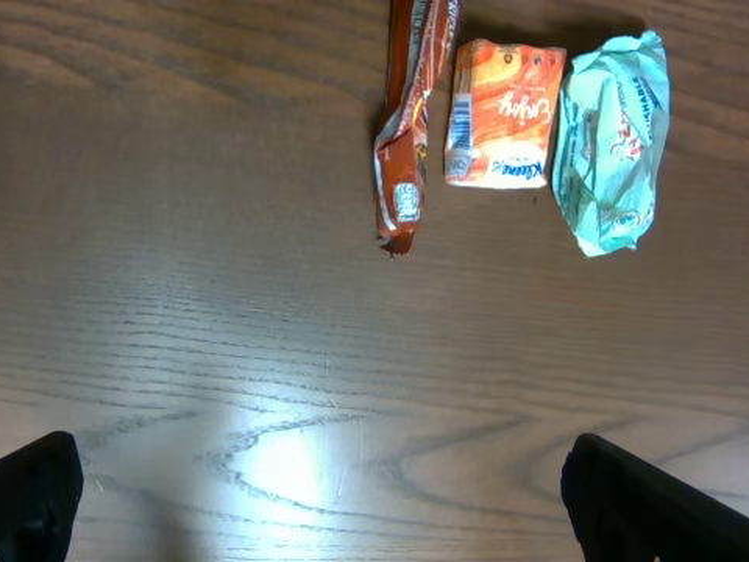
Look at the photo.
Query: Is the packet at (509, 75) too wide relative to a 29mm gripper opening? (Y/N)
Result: Y
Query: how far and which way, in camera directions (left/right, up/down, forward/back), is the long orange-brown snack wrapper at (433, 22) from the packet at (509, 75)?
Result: left 42mm, then up 20mm, then back 13mm
